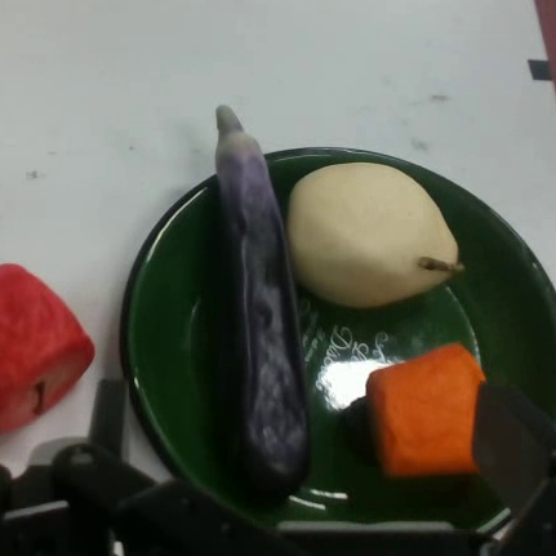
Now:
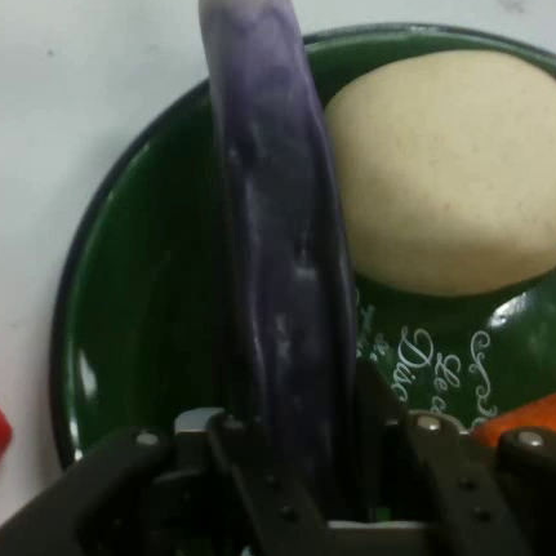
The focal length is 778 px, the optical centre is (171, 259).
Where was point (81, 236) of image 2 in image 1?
[144, 248]
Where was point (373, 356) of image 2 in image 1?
[315, 340]
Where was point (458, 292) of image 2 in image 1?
[364, 300]
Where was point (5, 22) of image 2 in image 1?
[104, 128]
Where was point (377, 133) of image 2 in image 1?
[318, 200]
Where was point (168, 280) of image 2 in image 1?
[192, 283]
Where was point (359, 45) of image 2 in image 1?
[317, 157]
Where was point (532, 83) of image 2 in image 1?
[406, 181]
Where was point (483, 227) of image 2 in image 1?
[372, 254]
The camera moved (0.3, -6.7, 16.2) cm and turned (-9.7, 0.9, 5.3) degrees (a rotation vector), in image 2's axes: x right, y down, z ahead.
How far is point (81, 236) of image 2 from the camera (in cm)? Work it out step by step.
In image 1: (144, 248)
Lens distortion: small
Corrected for the turn = (144, 248) rotated by (9.7, -0.9, -5.3) degrees = (124, 118)
Disparity in y = 118 - 236 = -118 px
Pixels from centre = 118 - 259 = -141 px
Depth = (focal length * move down - pixels from centre * move ahead) / disparity = (778 * (-6.7) - (-141) * 16.2) / (-118) = (-5212.6 - (-2284.2)) / (-118) = -2928.4 / (-118) = 24.8 cm
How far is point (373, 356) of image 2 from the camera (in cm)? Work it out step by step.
In image 1: (315, 340)
Lens distortion: small
Corrected for the turn = (315, 340) rotated by (9.7, -0.9, -5.3) degrees = (303, 195)
Disparity in y = 195 - 356 = -161 px
Pixels from centre = 195 - 259 = -64 px
Depth = (focal length * move down - pixels from centre * move ahead) / disparity = (778 * (-6.7) - (-64) * 16.2) / (-161) = (-5212.6 - (-1036.8)) / (-161) = -4175.8 / (-161) = 25.9 cm
